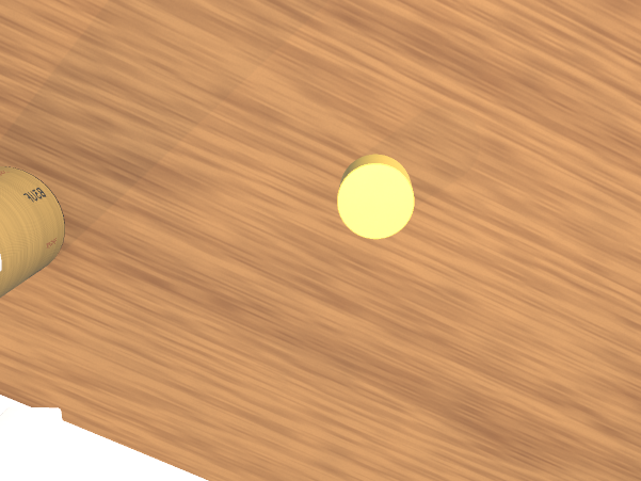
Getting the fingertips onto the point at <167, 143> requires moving 9.4 cm to the left, 1.7 cm up and 24.2 cm forward.
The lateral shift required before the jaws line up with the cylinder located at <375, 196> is 0.2 cm to the right.
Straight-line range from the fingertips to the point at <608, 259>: 26.8 cm.
